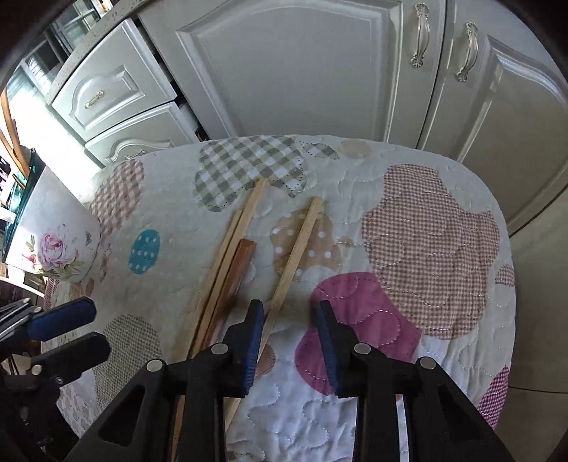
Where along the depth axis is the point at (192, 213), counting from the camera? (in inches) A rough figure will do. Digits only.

7

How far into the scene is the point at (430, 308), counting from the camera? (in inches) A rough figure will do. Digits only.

4

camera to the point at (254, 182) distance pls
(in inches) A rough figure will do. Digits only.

7

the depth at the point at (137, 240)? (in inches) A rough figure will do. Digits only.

7

